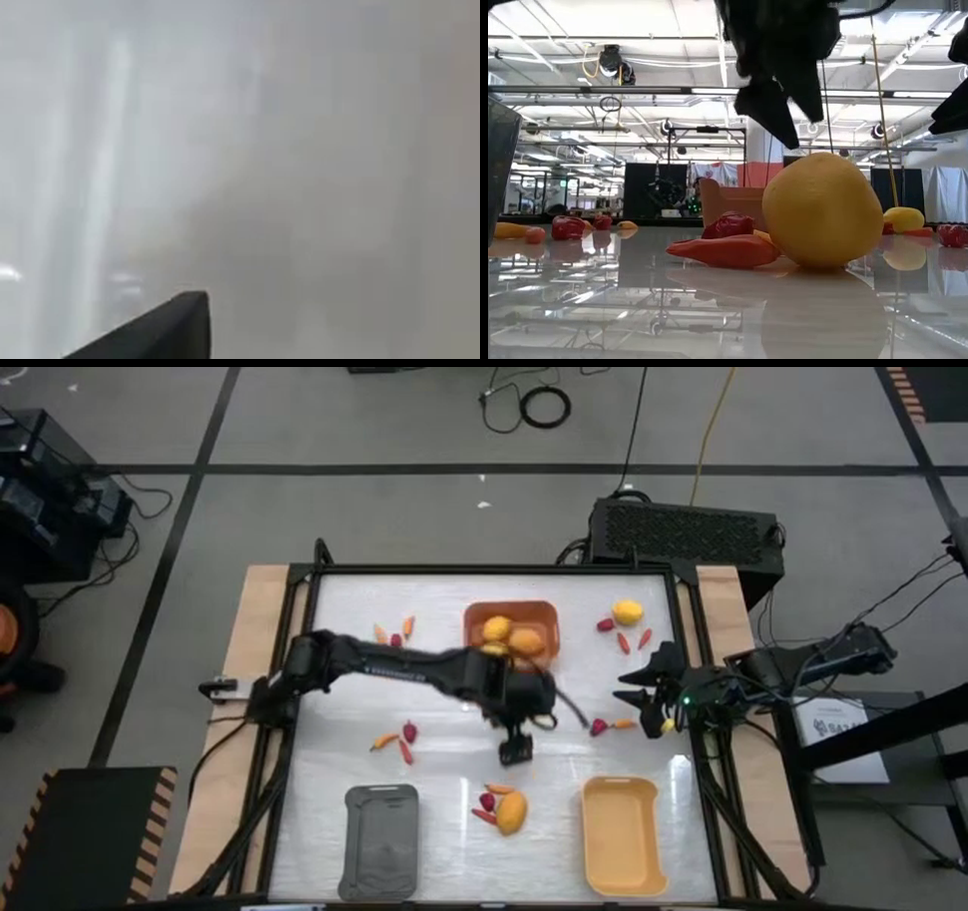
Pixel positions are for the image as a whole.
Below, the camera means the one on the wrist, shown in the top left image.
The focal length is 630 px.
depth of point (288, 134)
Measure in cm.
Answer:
20.9 centimetres
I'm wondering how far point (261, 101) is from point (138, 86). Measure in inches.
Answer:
1.5 inches
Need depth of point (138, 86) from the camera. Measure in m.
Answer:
0.209 metres
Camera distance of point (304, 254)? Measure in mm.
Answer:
207 millimetres
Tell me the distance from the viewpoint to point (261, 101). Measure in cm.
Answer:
21.0 centimetres
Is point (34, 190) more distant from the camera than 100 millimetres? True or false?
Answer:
true
